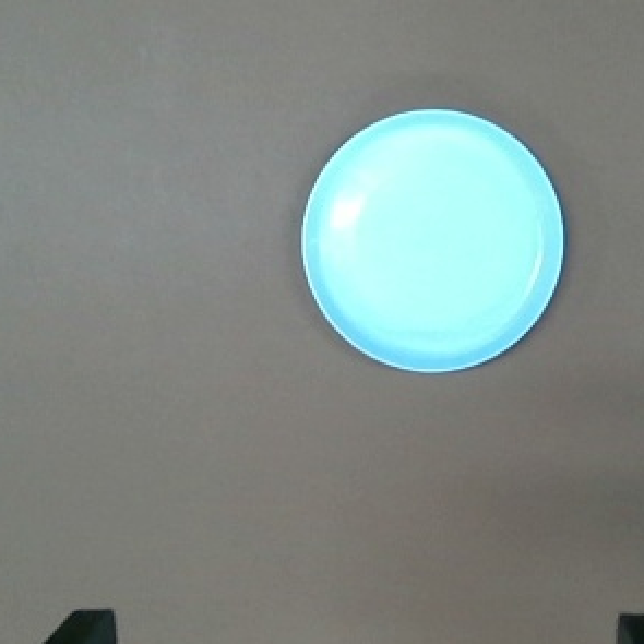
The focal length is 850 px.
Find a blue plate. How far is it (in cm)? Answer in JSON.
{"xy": [435, 217], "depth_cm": 61.6}
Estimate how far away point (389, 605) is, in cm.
64.6
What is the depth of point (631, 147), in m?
0.614
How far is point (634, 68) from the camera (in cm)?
60.9
